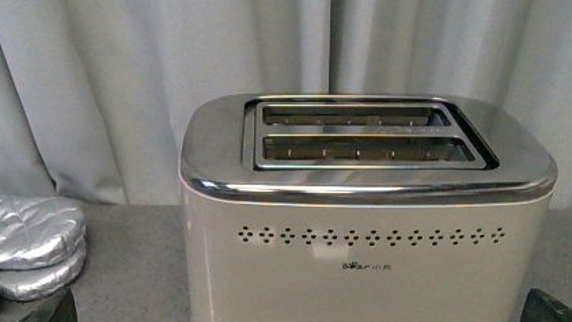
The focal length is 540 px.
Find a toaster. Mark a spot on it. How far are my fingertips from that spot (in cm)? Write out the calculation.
Where the fingertips would meet: at (286, 303), depth ≈ 10.0 cm
Toaster: at (366, 256), depth ≈ 34.7 cm
Ahead = object depth − fingertip depth = 34.7 − 10.0 = 24.7 cm
Right of the fingertips ≈ 7.0 cm
Down from the fingertips ≈ 2.5 cm
Distance = √(ahead² + right² + down²) = √(24.7² + 7.0² + 2.5²) = 25.8 cm
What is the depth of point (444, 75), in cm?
57.6
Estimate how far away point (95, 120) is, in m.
0.588
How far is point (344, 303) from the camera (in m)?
0.370
